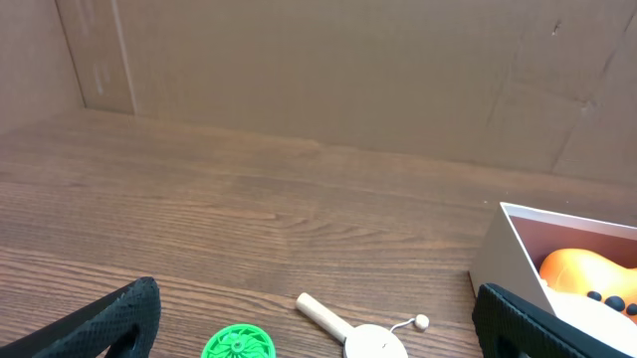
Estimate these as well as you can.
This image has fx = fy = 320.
Operator: If a sideways scanning beam hits the orange toy after the disc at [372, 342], is it travelling toward the right or left?
Robot: Right
Operator: To separate the disc from the gripper, is it good advice to move the disc toward the camera image's right?
Robot: Yes
Operator: Which way must the camera pan, left or right, for the orange toy to arrive at the middle of the frame?
Robot: Right
